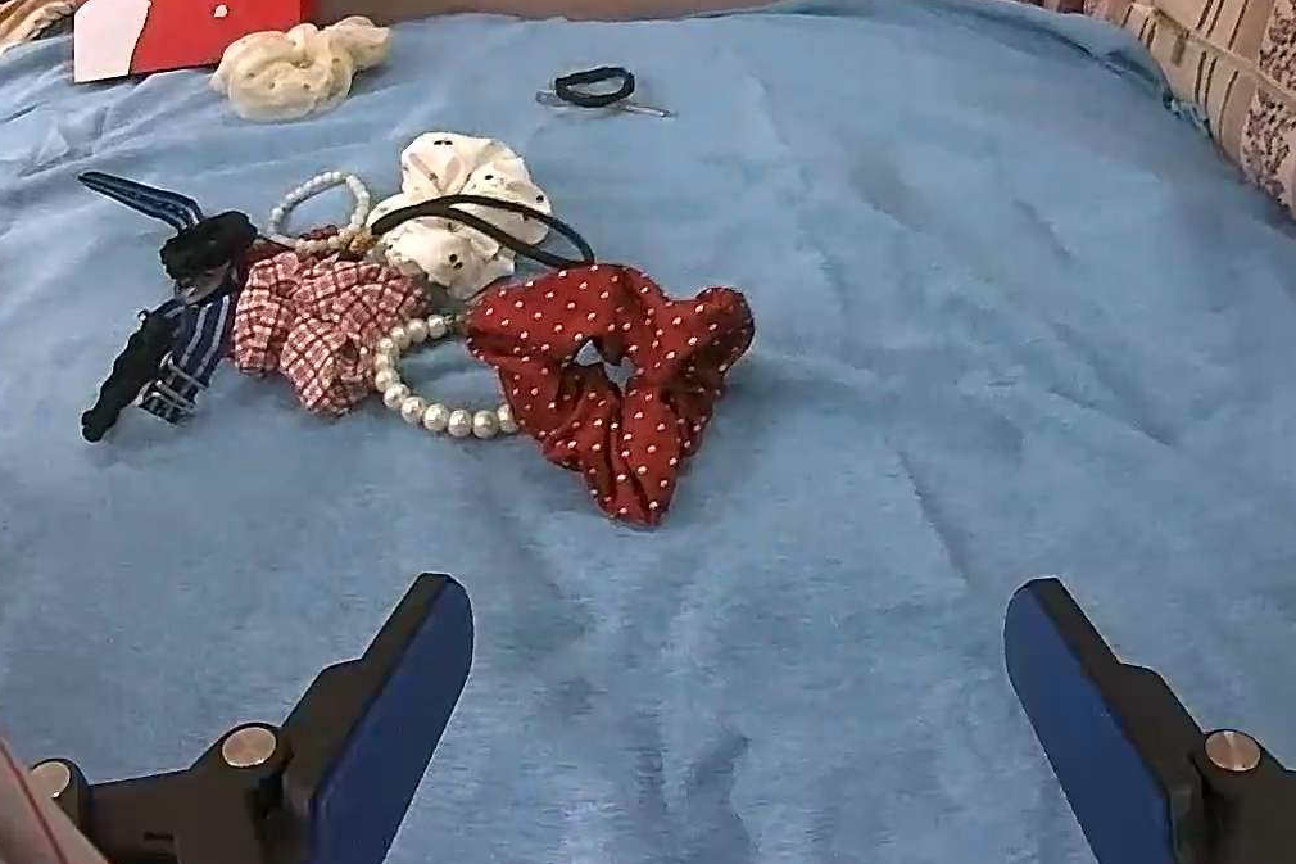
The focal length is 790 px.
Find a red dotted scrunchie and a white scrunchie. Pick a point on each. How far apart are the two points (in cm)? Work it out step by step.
Red dotted scrunchie: pixel (626, 443), depth ≈ 24.5 cm
White scrunchie: pixel (277, 77), depth ≈ 42.3 cm
Difference in the image plane ≈ 33.8 cm
Depth difference = 42.3 - 24.5 = 17.8 cm
Straight-line distance = √(difference in the image plane² + depth difference²) = √(33.8² + 17.8²) = 38.2 cm
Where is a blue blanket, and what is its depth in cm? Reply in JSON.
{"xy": [741, 860], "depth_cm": 17.1}
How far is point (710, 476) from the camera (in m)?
0.262
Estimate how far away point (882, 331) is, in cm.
31.8
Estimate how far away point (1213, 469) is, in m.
0.271
